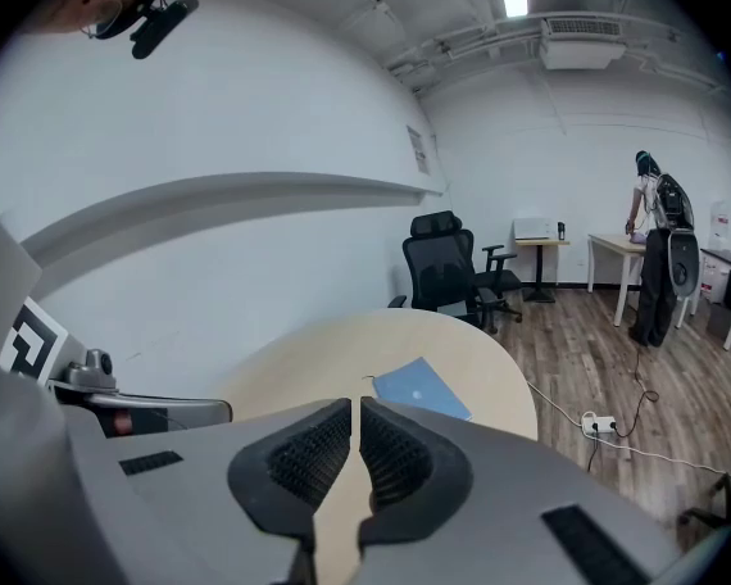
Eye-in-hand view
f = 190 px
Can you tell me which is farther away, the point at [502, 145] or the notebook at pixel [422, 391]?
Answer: point at [502, 145]
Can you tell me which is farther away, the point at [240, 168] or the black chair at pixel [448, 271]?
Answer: black chair at pixel [448, 271]
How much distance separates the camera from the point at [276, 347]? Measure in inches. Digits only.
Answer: 32.0
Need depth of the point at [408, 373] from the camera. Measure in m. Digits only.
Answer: 0.485
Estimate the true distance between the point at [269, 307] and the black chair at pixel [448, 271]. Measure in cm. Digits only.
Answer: 122.5
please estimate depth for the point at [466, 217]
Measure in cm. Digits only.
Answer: 253.4
